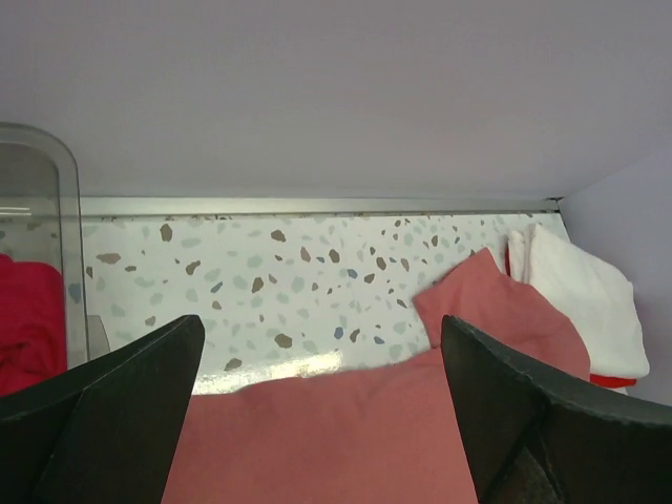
<question>Compute the depth of the point at (560, 227) in camera coordinates. Answer in cm. Tell me briefly.</question>
<answer>It's roughly 79.0 cm from the lens.</answer>
<question>Need depth of the point at (447, 339) from the camera. Answer in cm. Tell me briefly.</question>
<answer>13.9 cm or so.</answer>
<question>What's the distance to the point at (271, 389) from the camera position, in cm? Tell me briefly.</question>
<answer>Its depth is about 44.0 cm.</answer>
<question>depth of the point at (138, 454)
Answer in cm. Tell me briefly.</question>
<answer>It's roughly 9.9 cm from the lens.</answer>
<question>In three-dimensional space, how far apart are the point at (124, 193) and the point at (271, 389), in cm? Tell me briefly.</question>
<answer>Straight line: 26.4 cm.</answer>
<question>Checking: how far is the point at (259, 250) from my camera right now, in cm? Tell me briefly.</question>
<answer>49.0 cm, roughly.</answer>
<question>dist the point at (560, 227) to the point at (259, 250), in cm? Tell me briefly.</question>
<answer>Roughly 60.3 cm in a straight line.</answer>
<question>Figure out whether the point at (583, 120) or the point at (124, 193) is nearer the camera. Tell me briefly.</question>
<answer>It's the point at (124, 193).</answer>
